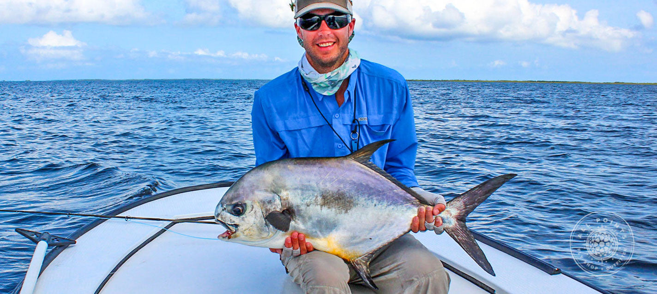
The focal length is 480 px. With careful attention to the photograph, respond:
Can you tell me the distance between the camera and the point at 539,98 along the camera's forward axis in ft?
164

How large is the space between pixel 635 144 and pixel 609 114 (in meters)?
15.3

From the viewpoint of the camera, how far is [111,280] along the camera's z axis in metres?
3.21

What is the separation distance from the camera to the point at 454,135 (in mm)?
17547

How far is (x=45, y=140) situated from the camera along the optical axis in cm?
1611

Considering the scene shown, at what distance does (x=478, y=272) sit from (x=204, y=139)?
14273mm

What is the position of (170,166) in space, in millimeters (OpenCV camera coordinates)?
(-3800, 478, 11492)

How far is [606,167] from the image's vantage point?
38.2 ft

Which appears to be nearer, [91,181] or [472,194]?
[472,194]

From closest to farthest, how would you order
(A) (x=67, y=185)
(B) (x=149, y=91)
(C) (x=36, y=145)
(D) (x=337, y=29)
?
(D) (x=337, y=29), (A) (x=67, y=185), (C) (x=36, y=145), (B) (x=149, y=91)

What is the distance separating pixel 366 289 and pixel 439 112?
27.0 m

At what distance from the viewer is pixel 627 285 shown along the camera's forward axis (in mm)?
5457

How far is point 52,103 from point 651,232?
1644 inches

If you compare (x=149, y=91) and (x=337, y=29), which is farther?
(x=149, y=91)

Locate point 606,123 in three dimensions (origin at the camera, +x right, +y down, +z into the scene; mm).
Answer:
(13252, -1101, 22766)

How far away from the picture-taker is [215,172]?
10797mm

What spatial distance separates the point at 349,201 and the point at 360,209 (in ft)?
0.26

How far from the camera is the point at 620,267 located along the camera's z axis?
238 inches

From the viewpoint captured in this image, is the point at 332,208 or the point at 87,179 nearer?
the point at 332,208

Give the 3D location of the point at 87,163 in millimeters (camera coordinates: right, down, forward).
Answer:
(-5730, 395, 11352)

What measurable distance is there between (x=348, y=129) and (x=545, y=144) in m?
13.7

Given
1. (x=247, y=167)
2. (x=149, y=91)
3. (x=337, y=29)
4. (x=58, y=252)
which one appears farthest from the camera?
(x=149, y=91)

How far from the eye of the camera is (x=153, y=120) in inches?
951
